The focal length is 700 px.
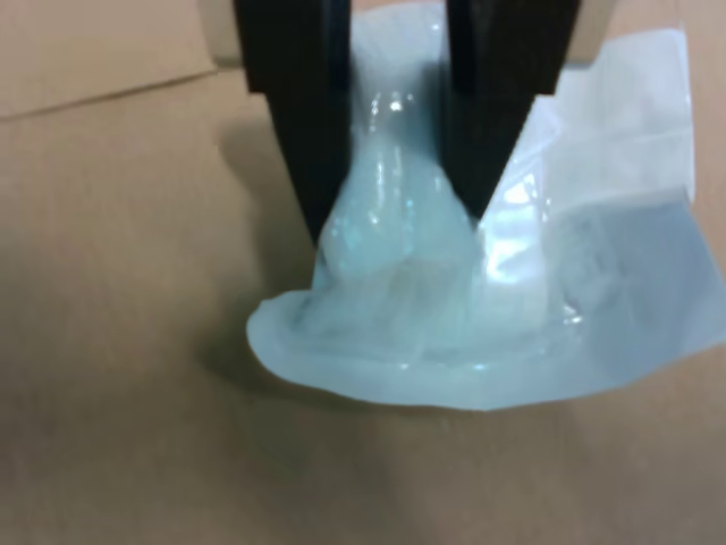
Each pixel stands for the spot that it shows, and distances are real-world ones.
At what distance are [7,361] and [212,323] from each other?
33mm

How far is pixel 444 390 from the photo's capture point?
114 millimetres

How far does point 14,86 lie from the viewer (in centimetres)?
14.3

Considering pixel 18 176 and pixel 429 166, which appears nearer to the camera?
pixel 429 166

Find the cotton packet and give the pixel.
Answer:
(477, 307)

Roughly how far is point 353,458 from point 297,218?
4.7 cm

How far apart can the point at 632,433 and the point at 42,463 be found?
0.10 meters

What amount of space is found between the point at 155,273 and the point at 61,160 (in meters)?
0.03

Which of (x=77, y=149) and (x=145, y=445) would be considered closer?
(x=145, y=445)

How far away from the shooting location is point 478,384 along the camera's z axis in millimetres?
115

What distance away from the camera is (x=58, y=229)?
0.423ft

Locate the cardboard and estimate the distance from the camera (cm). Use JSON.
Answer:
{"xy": [115, 397], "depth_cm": 11.6}

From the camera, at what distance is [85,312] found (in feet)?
0.40

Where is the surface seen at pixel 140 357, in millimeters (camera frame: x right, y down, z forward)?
(-38, 15, 120)

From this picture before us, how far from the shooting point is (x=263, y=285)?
5.08 inches

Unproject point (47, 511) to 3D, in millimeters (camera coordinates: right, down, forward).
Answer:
(-48, 36, 107)

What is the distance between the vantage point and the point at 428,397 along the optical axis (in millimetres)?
113

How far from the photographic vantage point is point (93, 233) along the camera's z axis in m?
0.13

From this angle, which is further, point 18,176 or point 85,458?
point 18,176
